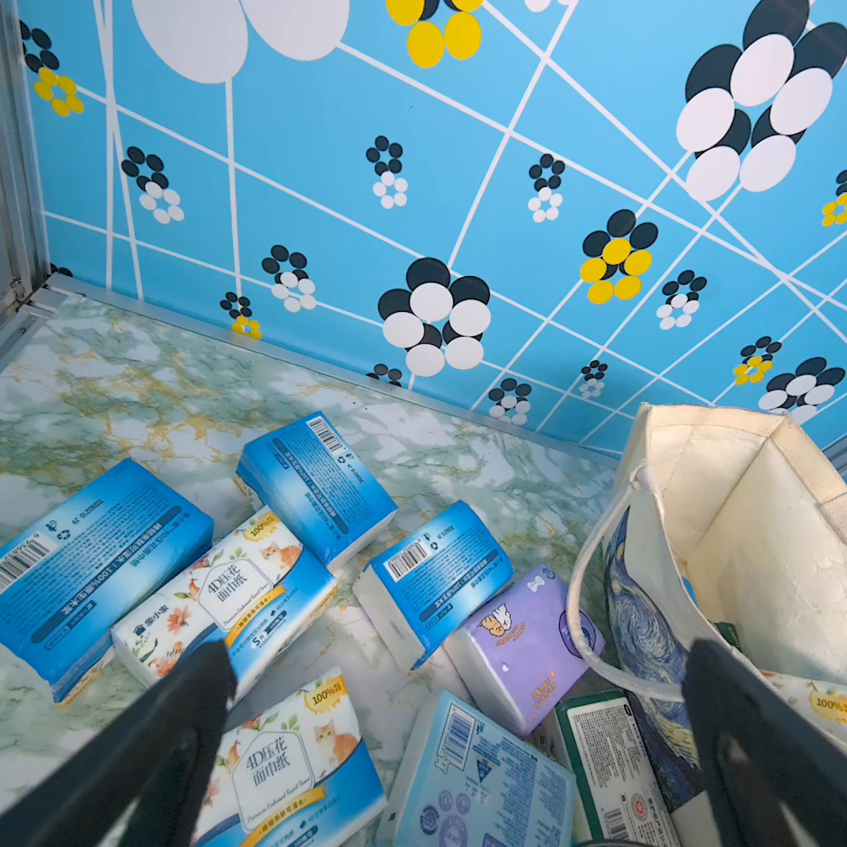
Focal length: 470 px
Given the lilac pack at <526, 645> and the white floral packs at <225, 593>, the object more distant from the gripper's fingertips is the lilac pack.
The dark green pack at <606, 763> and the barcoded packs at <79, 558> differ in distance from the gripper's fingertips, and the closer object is the barcoded packs.
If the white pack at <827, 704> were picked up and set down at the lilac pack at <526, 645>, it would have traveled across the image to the left.
